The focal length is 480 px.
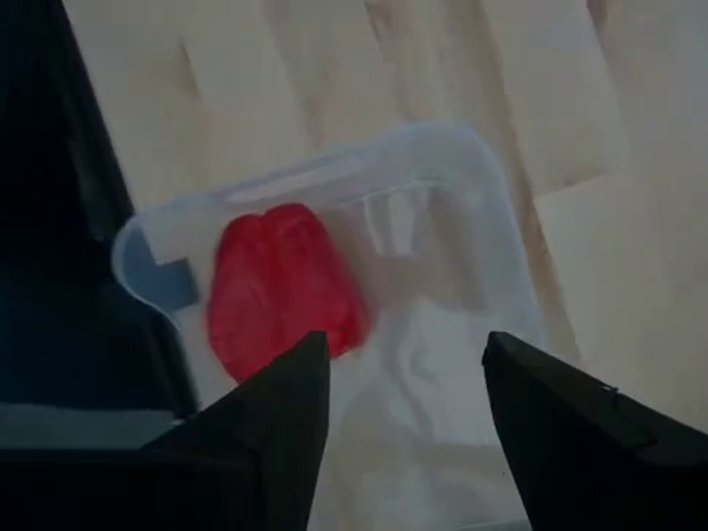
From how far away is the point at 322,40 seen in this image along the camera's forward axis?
23.0 centimetres

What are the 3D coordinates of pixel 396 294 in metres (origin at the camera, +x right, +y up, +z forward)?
(0.021, -0.014, 0.233)

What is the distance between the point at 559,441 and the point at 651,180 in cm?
18.2

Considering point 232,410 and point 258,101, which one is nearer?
point 232,410

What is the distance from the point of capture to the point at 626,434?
60 mm

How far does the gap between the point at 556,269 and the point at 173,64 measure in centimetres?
21.5

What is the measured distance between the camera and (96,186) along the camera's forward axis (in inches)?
9.92

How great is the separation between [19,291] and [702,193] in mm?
346

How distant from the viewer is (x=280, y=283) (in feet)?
0.598

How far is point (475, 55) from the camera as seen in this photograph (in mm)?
217

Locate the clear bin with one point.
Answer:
[459, 221]

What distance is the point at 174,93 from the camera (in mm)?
247

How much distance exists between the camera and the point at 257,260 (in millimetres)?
183

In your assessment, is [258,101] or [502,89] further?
[258,101]

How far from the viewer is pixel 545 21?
21.0 centimetres

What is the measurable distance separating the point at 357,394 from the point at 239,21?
19.3cm

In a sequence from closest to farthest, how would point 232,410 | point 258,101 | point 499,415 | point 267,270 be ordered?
point 232,410 < point 499,415 < point 267,270 < point 258,101

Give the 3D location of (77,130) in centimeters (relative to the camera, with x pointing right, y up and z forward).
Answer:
(-14.3, 7.0, 25.1)
